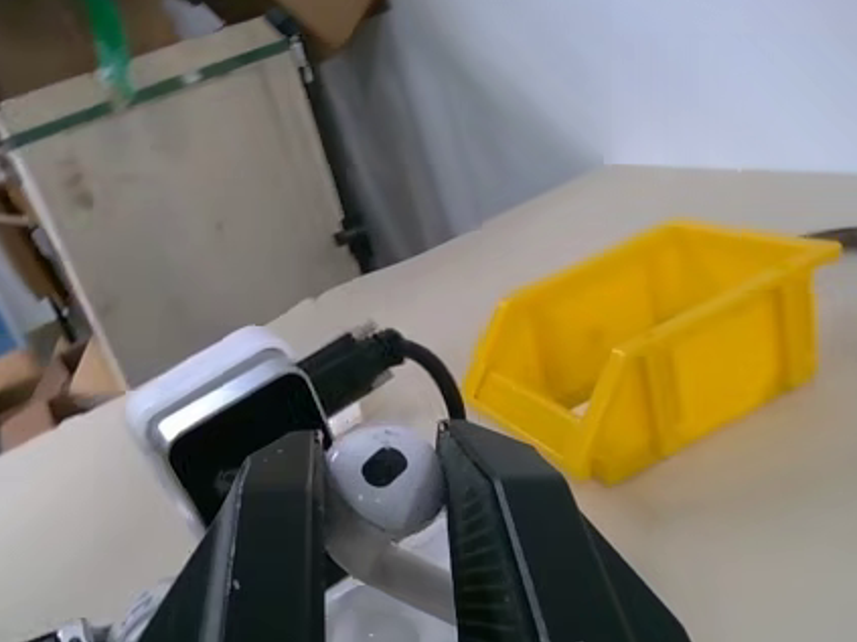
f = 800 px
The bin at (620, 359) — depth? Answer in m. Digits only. 0.363
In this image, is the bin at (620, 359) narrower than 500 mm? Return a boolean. true
